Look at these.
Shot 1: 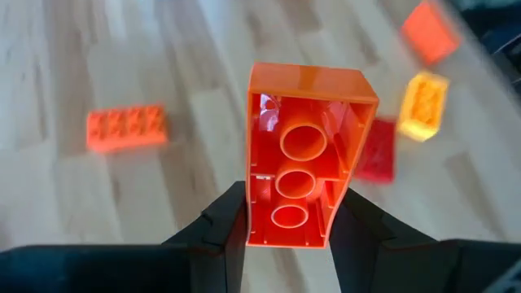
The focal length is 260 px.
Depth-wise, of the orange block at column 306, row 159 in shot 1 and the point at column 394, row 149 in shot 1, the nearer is the orange block at column 306, row 159 in shot 1.
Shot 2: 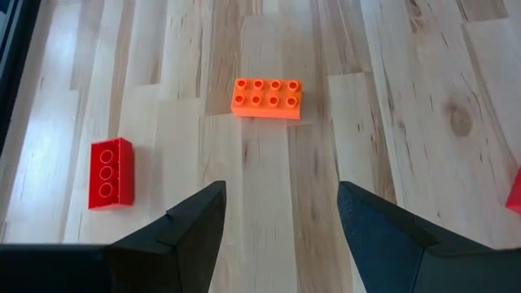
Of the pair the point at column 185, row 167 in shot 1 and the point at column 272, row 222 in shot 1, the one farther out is the point at column 185, row 167 in shot 1.
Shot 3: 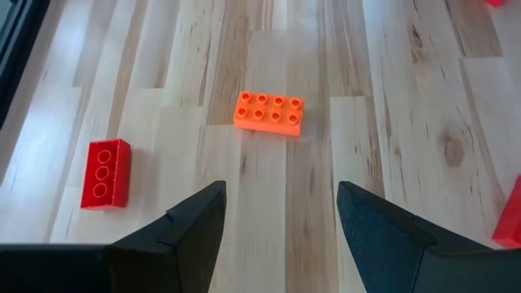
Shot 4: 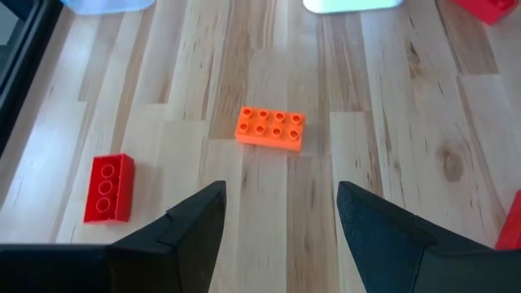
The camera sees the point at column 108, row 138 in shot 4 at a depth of 289mm.
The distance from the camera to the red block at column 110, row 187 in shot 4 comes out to 252mm.
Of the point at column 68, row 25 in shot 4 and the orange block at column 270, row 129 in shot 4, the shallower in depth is the orange block at column 270, row 129 in shot 4.
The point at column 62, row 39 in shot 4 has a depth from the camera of 352mm.
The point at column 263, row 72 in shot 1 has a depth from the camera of 76mm.
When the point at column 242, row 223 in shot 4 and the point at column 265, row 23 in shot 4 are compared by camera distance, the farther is the point at column 265, row 23 in shot 4.
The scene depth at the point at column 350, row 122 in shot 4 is 269mm.
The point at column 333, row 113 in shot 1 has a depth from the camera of 81mm.
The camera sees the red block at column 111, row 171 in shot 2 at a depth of 249mm.
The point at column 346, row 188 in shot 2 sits 100mm from the camera.
